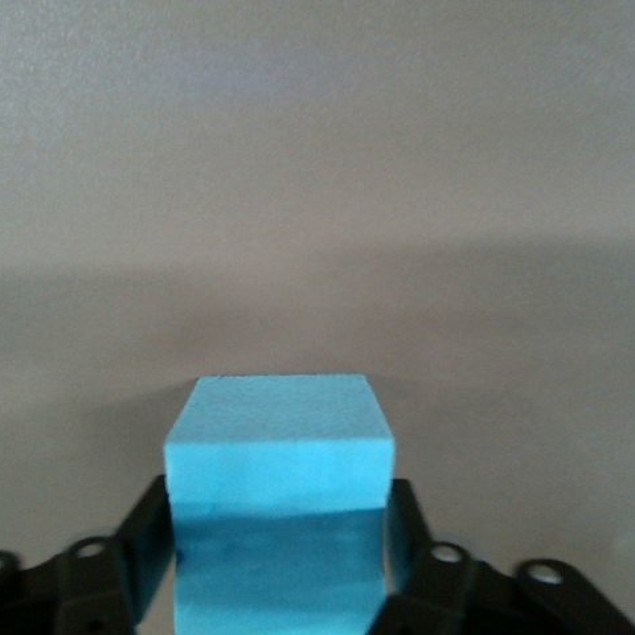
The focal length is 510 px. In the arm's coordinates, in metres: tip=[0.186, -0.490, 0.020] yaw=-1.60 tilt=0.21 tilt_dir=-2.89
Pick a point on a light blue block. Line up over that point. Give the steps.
Light blue block: at (279, 459)
Where the gripper would land: (282, 517)
Gap right in the image ≈ 0.000 m
Gap up in the image ≈ 0.031 m
Image right, in the arm's axes = (cos(yaw), sin(yaw)) = (cos(-1.60), sin(-1.60)) = (-0.029, -1.000)
Image up, in the arm's axes = (-sin(yaw), cos(yaw)) = (1.000, -0.029)
Move = gap right · image right + gap up · image up = 0.000 · (-0.029, -1.000) + 0.031 · (1.000, -0.029) = (0.031, -0.001) m
New position = tip + move = (0.186, -0.490) + (0.031, -0.001) = (0.217, -0.491) m
Distance to move = √(0.031² + (-0.001)²) = 0.031 m
Already lined up (within 0.02 m)? 0.031 ≥ 0.02, so no
